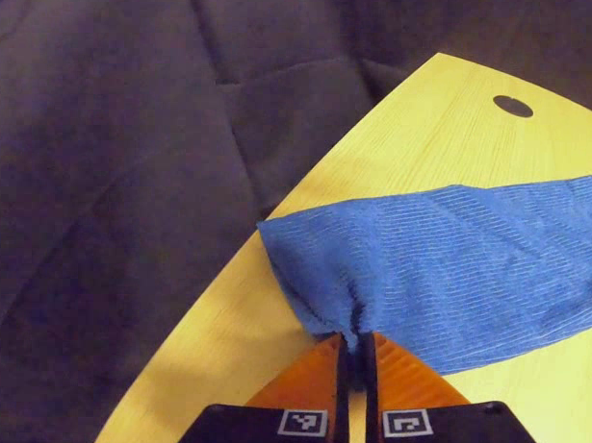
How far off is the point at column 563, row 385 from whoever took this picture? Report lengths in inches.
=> I'd estimate 3.8 inches.
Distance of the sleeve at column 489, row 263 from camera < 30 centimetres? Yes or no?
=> yes
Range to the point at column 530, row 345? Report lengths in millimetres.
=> Looks like 116 millimetres.
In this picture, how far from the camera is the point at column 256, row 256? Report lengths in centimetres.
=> Approximately 18.3 centimetres.
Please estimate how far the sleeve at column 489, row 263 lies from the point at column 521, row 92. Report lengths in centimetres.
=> Roughly 32.0 centimetres in a straight line.
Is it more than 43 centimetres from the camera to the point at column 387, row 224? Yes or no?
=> no
